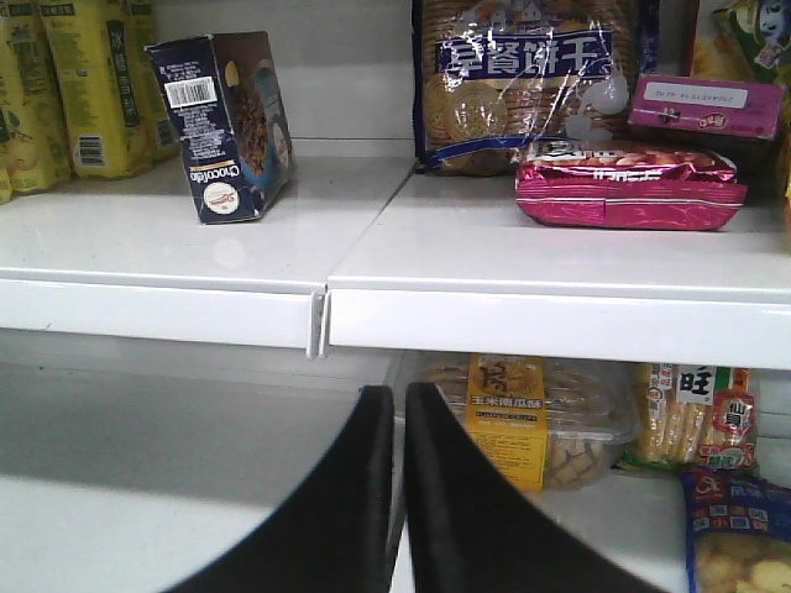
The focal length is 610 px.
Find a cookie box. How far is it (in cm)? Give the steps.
Position in the image: (218, 79)
Edge pixels: (205, 35), (247, 218)
Size in pixels = √((247 − 205)² + (218 − 35)²) = 188 px
True size ≈ 11.8 cm
Depth = focal length × true size / size in pixels = 610 × 11.8 / 188 = 38.3 cm
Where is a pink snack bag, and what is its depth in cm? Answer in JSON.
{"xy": [616, 184], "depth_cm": 34.7}
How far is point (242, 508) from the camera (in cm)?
59.2
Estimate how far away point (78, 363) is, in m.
0.847
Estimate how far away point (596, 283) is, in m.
0.288
